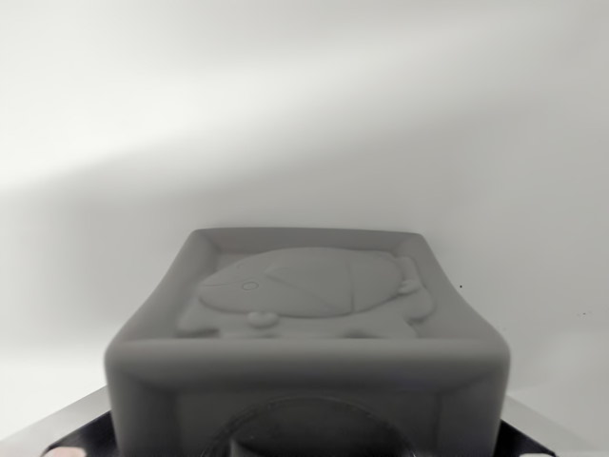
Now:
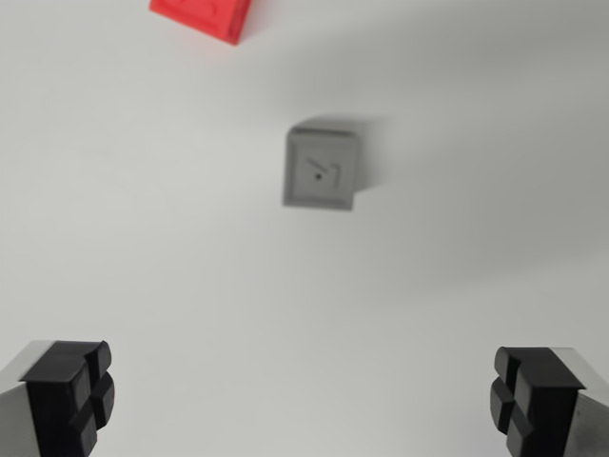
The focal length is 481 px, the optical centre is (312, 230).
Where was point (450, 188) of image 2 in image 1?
out of view
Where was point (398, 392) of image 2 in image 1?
out of view
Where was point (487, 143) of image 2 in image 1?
out of view
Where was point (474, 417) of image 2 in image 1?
out of view
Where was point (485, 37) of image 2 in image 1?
out of view
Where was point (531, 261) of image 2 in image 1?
out of view
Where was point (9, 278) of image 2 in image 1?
out of view
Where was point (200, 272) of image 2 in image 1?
out of view
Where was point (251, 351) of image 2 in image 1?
out of view
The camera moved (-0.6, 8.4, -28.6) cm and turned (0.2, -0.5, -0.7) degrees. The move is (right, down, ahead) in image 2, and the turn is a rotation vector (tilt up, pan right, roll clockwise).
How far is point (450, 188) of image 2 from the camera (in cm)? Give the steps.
In image 1: out of view, so can't triangulate
Depth by eye: about 41.2 cm
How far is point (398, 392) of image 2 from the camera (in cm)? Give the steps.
In image 1: out of view, so can't triangulate
Depth by eye: about 47.3 cm
